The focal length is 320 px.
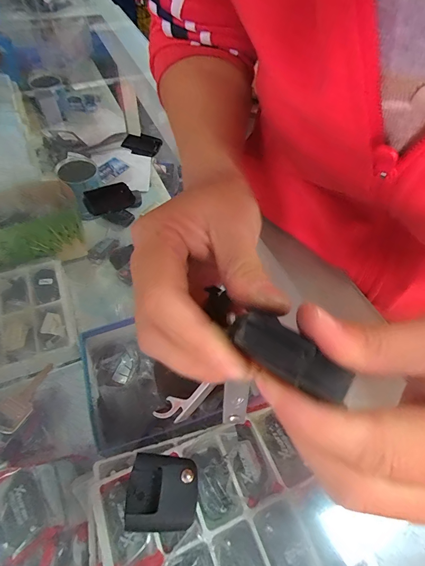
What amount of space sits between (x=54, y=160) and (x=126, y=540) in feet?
2.480

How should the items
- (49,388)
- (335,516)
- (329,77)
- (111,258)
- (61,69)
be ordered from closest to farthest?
1. (329,77)
2. (335,516)
3. (49,388)
4. (111,258)
5. (61,69)

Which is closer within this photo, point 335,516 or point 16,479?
point 335,516

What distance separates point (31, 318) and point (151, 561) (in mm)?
350

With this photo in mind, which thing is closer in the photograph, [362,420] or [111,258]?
[362,420]

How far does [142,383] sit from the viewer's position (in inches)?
18.92

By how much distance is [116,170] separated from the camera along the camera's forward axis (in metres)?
0.730

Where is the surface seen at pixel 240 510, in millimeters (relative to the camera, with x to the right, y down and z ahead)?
(28, 232, 327)

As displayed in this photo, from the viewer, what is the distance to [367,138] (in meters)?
0.140

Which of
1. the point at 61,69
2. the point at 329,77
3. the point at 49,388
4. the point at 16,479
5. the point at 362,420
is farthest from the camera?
the point at 61,69

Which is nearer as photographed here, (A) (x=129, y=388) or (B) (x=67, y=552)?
(B) (x=67, y=552)

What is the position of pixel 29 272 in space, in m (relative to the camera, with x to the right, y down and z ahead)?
(-0.299, -0.018, 0.526)

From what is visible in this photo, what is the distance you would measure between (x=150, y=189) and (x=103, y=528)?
2.138ft

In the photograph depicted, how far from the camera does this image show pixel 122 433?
441 millimetres

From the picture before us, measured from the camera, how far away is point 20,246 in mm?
536

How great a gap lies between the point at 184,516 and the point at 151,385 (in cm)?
33.2

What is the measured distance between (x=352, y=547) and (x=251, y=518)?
0.323 feet

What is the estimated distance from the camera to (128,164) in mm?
743

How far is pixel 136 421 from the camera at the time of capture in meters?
0.454

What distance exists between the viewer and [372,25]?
0.108 m

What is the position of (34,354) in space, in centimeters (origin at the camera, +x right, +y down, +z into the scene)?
(-25.3, 10.2, 45.6)

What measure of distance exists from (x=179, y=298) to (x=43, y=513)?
15.15 inches

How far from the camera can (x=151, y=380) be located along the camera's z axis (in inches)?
19.10
